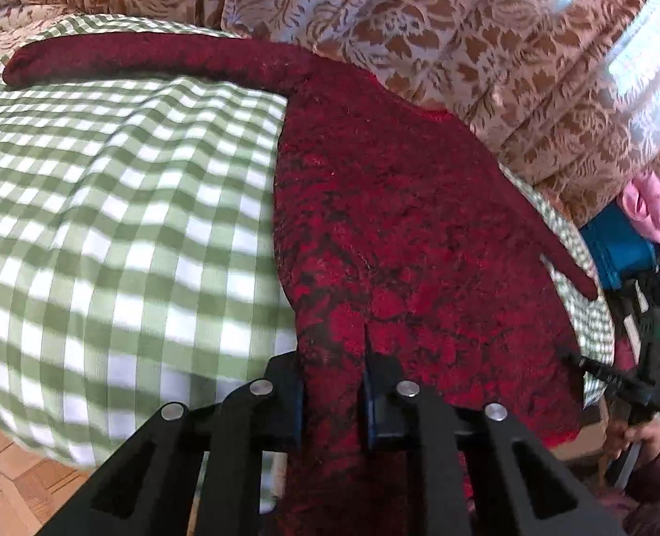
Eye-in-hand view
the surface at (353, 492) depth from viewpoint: 78 mm
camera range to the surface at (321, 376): 96 mm
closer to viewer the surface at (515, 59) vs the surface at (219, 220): the surface at (219, 220)
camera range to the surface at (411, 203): 243 mm
